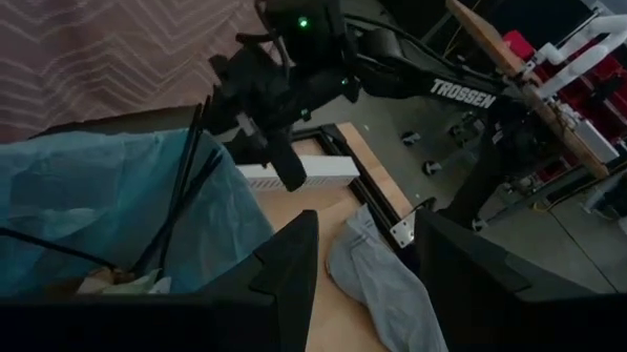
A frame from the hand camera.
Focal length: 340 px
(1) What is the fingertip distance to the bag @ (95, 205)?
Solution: 262 mm
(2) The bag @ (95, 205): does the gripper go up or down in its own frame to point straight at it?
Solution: down
